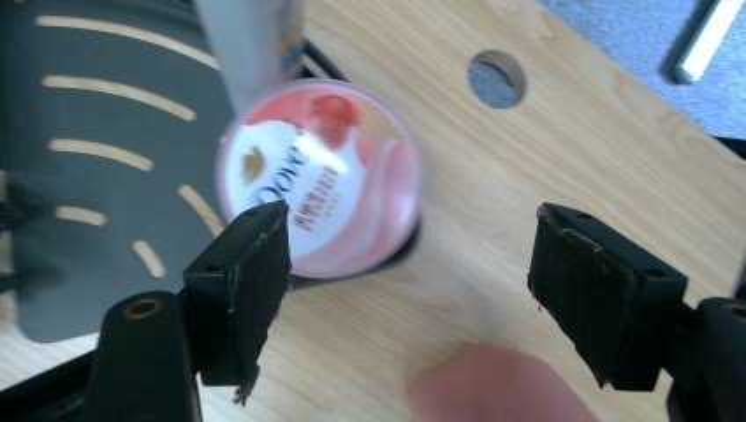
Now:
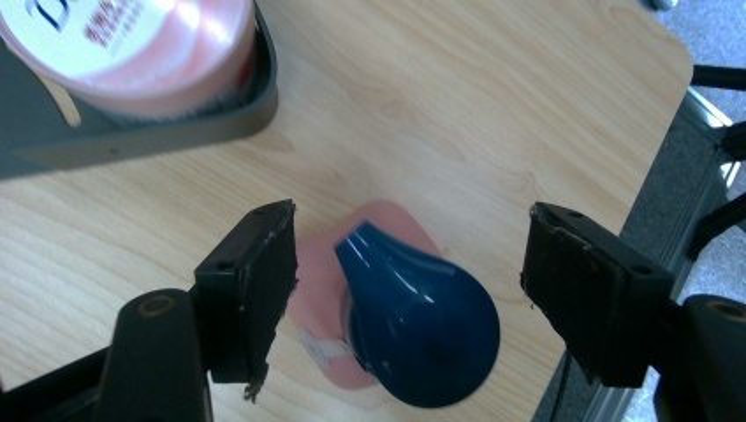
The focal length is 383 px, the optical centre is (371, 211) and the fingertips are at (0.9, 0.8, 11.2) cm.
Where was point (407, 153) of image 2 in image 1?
[512, 281]
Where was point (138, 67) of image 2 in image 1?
[335, 249]
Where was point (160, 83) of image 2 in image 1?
[352, 261]
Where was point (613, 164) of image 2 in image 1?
[700, 287]
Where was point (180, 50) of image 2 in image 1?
[368, 231]
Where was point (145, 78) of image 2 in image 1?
[340, 258]
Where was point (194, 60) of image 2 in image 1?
[379, 239]
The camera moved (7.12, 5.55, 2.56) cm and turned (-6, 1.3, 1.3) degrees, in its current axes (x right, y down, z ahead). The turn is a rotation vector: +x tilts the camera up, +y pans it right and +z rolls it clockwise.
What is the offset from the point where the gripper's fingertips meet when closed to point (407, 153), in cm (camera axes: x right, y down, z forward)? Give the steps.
Same point in image 1: (512, 281)
Lens distortion: small
Corrected for the turn = (512, 281) rotated by (6, -1.3, -1.3) degrees = (502, 237)
Parallax in x = 502 - 407 = 95 px
Pixels from centre = 502 - 371 = 131 px
Depth = (focal length * move right - pixels from centre * move ahead) / parallax = (383 * 7.12 - 131 * 2.56) / 95 = (2726.96 - 335.36) / 95 = 2391.6 / 95 = 25.2 cm
Right of the camera = (x - centre x) * depth / focal length = (407 - 371) * 25.2 / 383 = 2.4 cm
Down from the camera = (y - centre y) * depth / focal length = (153 - 211) * 25.2 / 383 = -3.8 cm
From the fingertips = (right, down, depth) - fingertips = (2.4, -3.8, 25.2) - (0.9, 0.8, 11.2) = (1.5, -4.6, 14.0) cm
Between the fingers? no
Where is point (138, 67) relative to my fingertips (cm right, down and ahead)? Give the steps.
Same point in image 1: (335, 249)
Lens distortion: small
Corrected for the turn = (335, 249) rotated by (6, -1.3, -1.3) degrees = (327, 210)
Parallax in x = 327 - 138 = 189 px
Pixels from centre = 327 - 371 = -44 px
Depth = (focal length * move right - pixels from centre * move ahead) / parallax = (383 * 7.12 - (-44) * 2.56) / 189 = (2726.96 - (-112.64)) / 189 = 2839.6 / 189 = 15.0 cm
Right of the camera = (x - centre x) * depth / focal length = (138 - 371) * 15.0 / 383 = -9.1 cm
Down from the camera = (y - centre y) * depth / focal length = (67 - 211) * 15.0 / 383 = -5.6 cm
From the fingertips = (right, down, depth) - fingertips = (-9.1, -5.6, 15.0) - (0.9, 0.8, 11.2) = (-10.0, -6.4, 3.8) cm
Between the fingers? no
